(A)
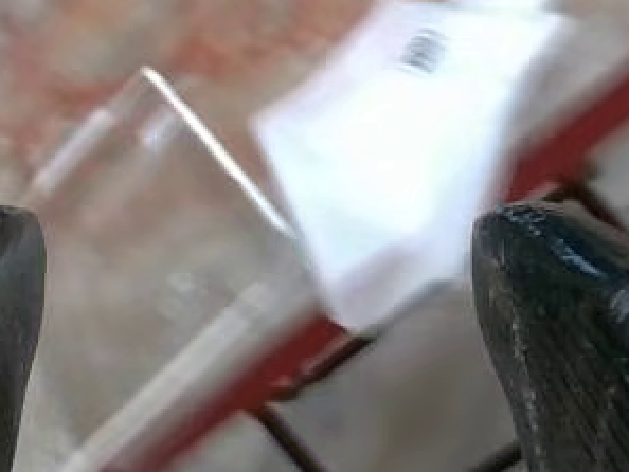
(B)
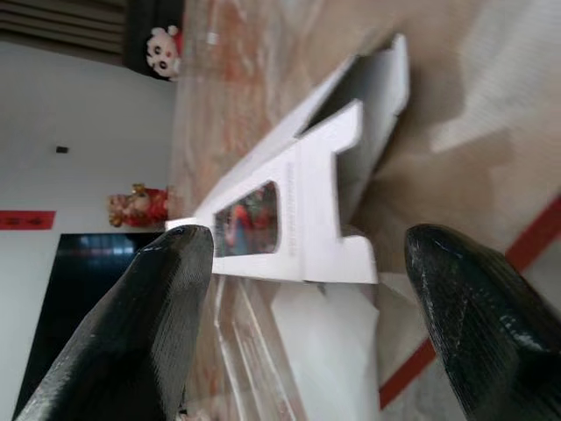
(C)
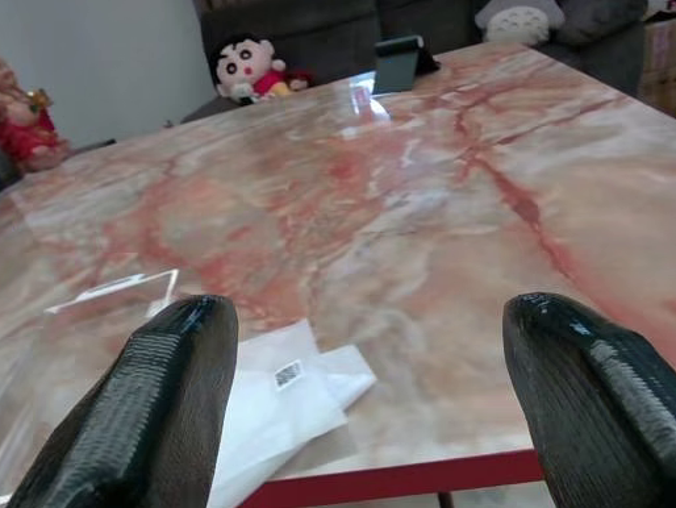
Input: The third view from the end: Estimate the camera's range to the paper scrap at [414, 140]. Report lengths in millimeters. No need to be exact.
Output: About 256mm.
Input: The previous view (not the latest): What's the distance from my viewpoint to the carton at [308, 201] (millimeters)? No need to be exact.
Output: That's 133mm.
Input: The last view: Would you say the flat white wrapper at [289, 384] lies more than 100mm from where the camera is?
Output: yes
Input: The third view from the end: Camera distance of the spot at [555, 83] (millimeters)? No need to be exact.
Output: Somewhere near 238mm.
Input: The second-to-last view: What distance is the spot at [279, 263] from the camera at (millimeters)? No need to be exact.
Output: I'd estimate 161mm.
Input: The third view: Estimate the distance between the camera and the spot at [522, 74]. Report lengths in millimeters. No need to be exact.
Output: About 683mm from the camera.
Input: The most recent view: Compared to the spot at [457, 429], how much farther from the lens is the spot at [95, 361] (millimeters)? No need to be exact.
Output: The spot at [95, 361] sits 113mm further back.
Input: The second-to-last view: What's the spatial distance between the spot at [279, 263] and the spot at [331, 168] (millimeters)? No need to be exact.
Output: The distance is about 57mm.
